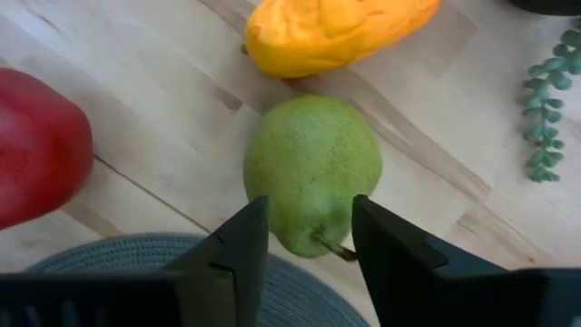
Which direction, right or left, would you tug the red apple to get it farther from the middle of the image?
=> Left.
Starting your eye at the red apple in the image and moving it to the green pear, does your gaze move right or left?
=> Right.
